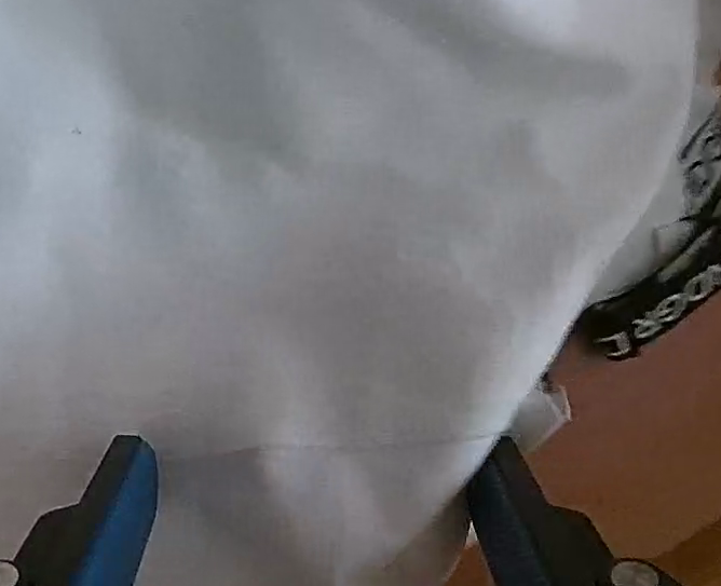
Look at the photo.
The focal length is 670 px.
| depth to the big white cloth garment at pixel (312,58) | 10.2 cm |
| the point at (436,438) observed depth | 11.0 cm |
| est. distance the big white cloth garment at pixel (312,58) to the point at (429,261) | 3.8 cm |
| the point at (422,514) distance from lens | 11.2 cm |
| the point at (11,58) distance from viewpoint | 10.5 cm |
